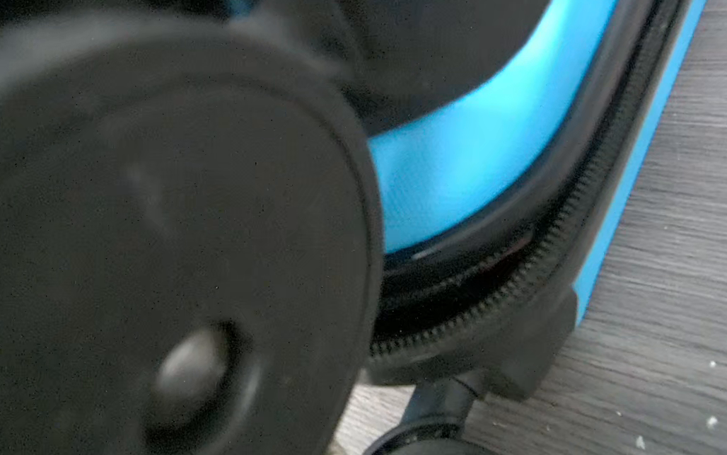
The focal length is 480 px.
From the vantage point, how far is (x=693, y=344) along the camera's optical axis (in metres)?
0.168

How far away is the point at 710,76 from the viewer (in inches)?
8.45

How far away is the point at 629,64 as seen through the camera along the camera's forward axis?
97 millimetres

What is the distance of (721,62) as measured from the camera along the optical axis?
0.709ft

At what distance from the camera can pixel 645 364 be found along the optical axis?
0.557 ft

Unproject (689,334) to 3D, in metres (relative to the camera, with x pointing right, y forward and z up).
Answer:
(0.110, 0.170, -0.033)

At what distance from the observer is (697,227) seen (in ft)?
0.610

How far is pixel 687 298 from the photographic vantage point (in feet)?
0.575

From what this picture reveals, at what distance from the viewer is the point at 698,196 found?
0.628 feet

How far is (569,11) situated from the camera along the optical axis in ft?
0.261
